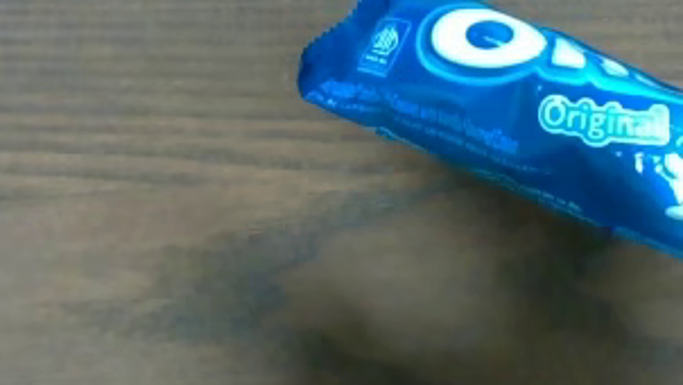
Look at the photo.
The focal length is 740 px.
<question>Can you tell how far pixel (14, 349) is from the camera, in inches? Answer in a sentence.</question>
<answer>The distance from the camera to pixel (14, 349) is 8.6 in.</answer>
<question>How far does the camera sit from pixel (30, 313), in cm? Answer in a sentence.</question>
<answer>The camera is separated from pixel (30, 313) by 22.2 cm.</answer>
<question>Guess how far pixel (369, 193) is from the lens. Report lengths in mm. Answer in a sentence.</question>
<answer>Pixel (369, 193) has a depth from the camera of 217 mm.</answer>
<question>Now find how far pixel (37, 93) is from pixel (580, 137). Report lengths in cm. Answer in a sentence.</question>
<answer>The straight-line distance between pixel (580, 137) and pixel (37, 93) is 17.2 cm.</answer>
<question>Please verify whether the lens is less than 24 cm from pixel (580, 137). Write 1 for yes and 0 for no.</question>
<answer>1</answer>
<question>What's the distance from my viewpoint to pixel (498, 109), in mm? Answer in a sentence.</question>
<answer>Pixel (498, 109) lies at roughly 179 mm from the camera.</answer>
